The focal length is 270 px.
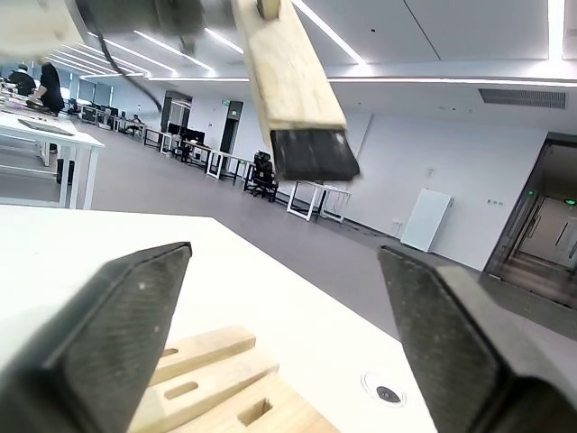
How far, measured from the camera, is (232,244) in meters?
0.696

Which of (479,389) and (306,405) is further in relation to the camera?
(306,405)

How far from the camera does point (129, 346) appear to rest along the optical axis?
6.4 cm

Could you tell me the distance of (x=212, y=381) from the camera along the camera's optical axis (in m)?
0.253

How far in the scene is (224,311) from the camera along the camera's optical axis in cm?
40.0

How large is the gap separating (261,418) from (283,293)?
286 millimetres

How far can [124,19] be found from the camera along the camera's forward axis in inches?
7.21

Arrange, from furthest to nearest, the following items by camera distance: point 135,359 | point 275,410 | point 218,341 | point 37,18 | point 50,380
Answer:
1. point 218,341
2. point 275,410
3. point 37,18
4. point 135,359
5. point 50,380

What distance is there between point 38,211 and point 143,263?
66.7 cm

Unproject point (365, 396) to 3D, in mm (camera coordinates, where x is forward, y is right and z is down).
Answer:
(318, 91, 191)

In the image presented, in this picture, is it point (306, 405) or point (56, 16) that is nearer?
point (56, 16)

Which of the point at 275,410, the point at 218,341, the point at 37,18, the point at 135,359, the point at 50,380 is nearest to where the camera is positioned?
the point at 50,380

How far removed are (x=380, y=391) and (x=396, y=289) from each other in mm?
312

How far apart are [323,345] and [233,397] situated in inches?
7.07

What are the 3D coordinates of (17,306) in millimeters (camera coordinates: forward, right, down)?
(292, -292, 81)

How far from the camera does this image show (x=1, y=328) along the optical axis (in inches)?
10.15

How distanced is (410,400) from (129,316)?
374 mm

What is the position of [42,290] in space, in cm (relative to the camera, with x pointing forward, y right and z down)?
(33.3, -29.9, 7.1)

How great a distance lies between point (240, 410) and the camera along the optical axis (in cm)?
22.8

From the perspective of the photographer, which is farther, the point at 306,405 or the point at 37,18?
the point at 306,405

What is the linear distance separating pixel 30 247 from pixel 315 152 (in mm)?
499

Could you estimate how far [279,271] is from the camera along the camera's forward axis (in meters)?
0.606

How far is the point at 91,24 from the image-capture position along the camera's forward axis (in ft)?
0.598
